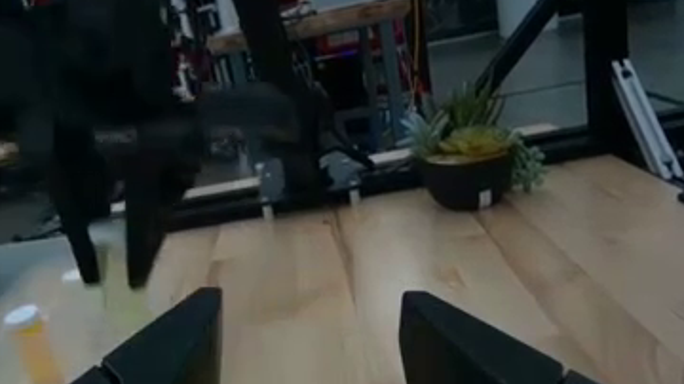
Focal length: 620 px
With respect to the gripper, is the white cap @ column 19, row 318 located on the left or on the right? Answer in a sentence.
To center on the white cap @ column 19, row 318, the arm must translate left.
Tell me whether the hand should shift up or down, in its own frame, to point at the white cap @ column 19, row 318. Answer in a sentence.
In the gripper's own frame, the vertical direction toward the white cap @ column 19, row 318 is down.
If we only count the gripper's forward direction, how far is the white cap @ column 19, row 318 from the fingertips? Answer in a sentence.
Along the tool axis, the white cap @ column 19, row 318 sits beyond the tool tip by 12.3 inches.
